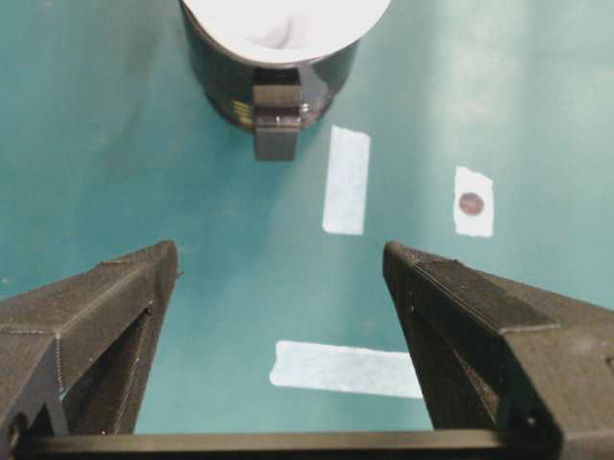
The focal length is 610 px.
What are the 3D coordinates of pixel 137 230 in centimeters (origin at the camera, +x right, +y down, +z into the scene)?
(-6.9, 0.2, 26.6)

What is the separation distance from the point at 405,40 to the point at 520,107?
0.065 m

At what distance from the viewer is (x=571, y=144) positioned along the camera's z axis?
0.954ft

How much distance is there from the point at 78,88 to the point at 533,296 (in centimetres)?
24.2

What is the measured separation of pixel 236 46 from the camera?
0.658 ft

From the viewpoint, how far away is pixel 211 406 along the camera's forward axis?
247 millimetres

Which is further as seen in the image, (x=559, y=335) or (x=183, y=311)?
(x=183, y=311)

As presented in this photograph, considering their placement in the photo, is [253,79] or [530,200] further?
[530,200]

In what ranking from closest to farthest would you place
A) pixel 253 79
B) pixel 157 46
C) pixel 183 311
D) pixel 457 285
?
1. pixel 457 285
2. pixel 253 79
3. pixel 183 311
4. pixel 157 46

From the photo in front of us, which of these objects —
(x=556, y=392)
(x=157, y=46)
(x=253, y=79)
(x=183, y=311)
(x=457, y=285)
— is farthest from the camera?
(x=157, y=46)

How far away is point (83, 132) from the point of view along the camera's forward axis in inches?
10.91

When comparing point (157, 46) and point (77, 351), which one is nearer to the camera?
point (77, 351)

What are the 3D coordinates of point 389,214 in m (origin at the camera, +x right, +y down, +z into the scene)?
(0.042, -0.005, 0.275)

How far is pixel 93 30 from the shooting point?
0.291 meters

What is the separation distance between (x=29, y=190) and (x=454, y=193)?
0.625ft

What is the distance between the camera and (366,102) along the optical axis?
29.0cm

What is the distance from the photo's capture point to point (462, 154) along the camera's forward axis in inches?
11.24

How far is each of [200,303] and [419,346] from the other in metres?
0.141

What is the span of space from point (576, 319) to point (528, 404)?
0.75 inches

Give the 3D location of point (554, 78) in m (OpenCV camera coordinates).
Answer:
(0.127, -0.073, 0.300)

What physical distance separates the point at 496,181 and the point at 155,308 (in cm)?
19.6

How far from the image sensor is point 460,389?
118 millimetres

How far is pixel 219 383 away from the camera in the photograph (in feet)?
0.821
